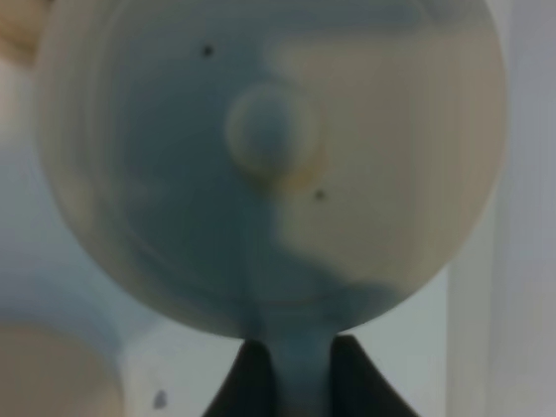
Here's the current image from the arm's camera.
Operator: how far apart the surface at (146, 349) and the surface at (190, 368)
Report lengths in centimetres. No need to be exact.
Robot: 3 cm
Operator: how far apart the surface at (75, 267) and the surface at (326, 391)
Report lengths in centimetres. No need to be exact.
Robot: 11 cm
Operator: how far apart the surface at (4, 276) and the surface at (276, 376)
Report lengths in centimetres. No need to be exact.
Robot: 10 cm
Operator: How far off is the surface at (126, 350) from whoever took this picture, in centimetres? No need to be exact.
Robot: 21 cm
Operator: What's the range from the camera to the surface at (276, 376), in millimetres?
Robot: 106 mm
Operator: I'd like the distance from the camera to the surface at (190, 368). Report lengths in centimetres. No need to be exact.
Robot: 24 cm
